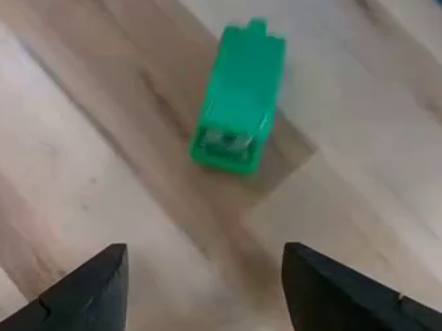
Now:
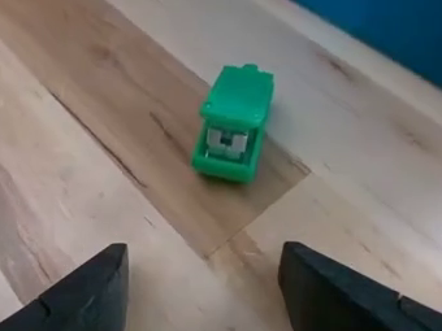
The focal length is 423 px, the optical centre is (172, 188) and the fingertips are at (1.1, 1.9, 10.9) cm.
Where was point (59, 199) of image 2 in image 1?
[49, 185]
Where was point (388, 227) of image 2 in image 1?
[389, 215]
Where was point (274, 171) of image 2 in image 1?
[277, 150]
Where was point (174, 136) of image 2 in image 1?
[169, 103]
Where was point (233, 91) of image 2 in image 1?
[237, 77]
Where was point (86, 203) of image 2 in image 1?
[78, 190]
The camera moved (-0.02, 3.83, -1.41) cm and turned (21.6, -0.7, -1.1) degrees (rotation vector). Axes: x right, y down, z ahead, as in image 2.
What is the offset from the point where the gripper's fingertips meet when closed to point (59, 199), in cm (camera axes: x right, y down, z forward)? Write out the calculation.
Same point in image 1: (49, 185)
Lens distortion: small
Without the rotation = (49, 185) rotated by (-21.6, 0.7, 1.1) degrees = (45, 349)
Parallax in y = 349 − 199 = 150 px
Pixels from centre = 349 − 188 = 161 px
Depth = (focal length × move down − pixels from centre × move ahead) ÷ parallax = (423 × 3.83 − 161 × (-1.41)) ÷ 150 = (1620.09 − (-227.01)) ÷ 150 = 1847.1 ÷ 150 = 12.3 cm
Right of the camera = (x − centre x) × depth ÷ focal length = (59 − 172) × 12.3 ÷ 423 = -3.3 cm
Down from the camera = (y − centre y) × depth ÷ focal length = (199 − 188) × 12.3 ÷ 423 = 0.3 cm
Offset = (right, down, depth) − fingertips = (-3.3, 0.3, 12.3) − (1.1, 1.9, 10.9) = (-4.4, -1.6, 1.4) cm
Is that point where the fingertips would close? no
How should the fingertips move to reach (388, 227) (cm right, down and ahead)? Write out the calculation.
Same point in image 1: (389, 215)
Lens distortion: small
Without the rotation = (389, 215) rotated by (-21.6, 0.7, 1.1) degrees = (417, 393)
Parallax in y = 393 − 227 = 166 px
Pixels from centre = 393 − 188 = 205 px
Depth = (focal length × move down − pixels from centre × move ahead) ÷ parallax = (423 × 3.83 − 205 × (-1.41)) ÷ 166 = (1620.09 − (-289.05)) ÷ 166 = 1909.14 ÷ 166 = 11.5 cm
Right of the camera = (x − centre x) × depth ÷ focal length = (388 − 172) × 11.5 ÷ 423 = 5.9 cm
Down from the camera = (y − centre y) × depth ÷ focal length = (227 − 188) × 11.5 ÷ 423 = 1.1 cm
Offset = (right, down, depth) − fingertips = (5.9, 1.1, 11.5) − (1.1, 1.9, 10.9) = (4.8, -0.8, 0.6) cm
Is that point where the fingertips would close? maybe
